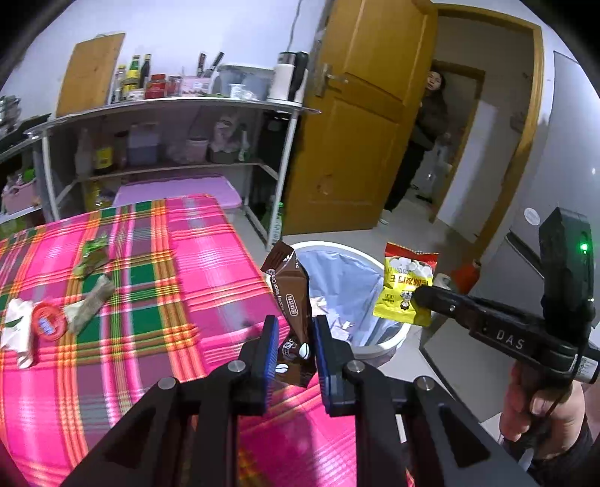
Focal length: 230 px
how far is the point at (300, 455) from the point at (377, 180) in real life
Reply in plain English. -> In the real scene, the point at (377, 180) and the point at (300, 455) are separated by 156.4 cm, point to point.
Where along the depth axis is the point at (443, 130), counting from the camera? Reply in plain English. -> The point at (443, 130) appears at a camera distance of 125.4 cm.
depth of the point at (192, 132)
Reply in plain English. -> In this image, the depth of the point at (192, 132) is roughly 99.8 cm.
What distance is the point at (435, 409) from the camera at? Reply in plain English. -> The distance between the lens and the point at (435, 409) is 4.7 cm.
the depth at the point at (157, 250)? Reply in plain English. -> Measured from the camera, the point at (157, 250) is 28.6 cm away.
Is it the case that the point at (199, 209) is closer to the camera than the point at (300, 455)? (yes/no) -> No.
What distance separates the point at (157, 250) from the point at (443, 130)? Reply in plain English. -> The actual distance between the point at (157, 250) and the point at (443, 130) is close to 187.5 cm.
